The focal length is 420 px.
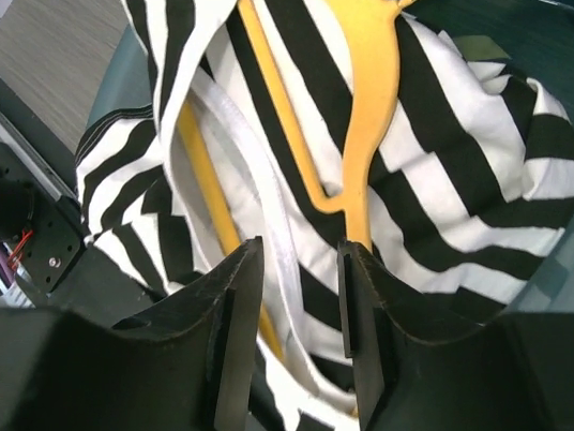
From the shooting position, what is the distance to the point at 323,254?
0.746ft

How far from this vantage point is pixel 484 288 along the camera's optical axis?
0.230 m

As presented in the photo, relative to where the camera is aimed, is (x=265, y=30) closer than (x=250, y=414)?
Yes

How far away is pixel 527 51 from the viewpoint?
0.780 ft

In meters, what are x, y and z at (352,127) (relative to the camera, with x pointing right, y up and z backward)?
(0.031, 0.042, -0.196)

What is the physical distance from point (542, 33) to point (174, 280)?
10.27 inches

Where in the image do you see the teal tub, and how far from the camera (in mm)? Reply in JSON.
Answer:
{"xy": [564, 42], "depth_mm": 221}

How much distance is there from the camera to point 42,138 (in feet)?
1.601

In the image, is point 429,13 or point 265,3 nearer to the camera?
point 265,3

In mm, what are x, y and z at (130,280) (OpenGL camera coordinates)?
(-147, -61, -404)

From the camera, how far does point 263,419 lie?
0.338 metres

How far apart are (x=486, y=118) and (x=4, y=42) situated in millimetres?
600

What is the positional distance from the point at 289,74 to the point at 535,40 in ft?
0.491

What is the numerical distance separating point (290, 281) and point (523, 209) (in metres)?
0.122

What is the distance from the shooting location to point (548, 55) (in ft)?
0.750

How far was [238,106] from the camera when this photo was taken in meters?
0.236

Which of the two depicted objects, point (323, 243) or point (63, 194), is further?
point (63, 194)

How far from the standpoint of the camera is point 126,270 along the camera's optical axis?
28.9 cm
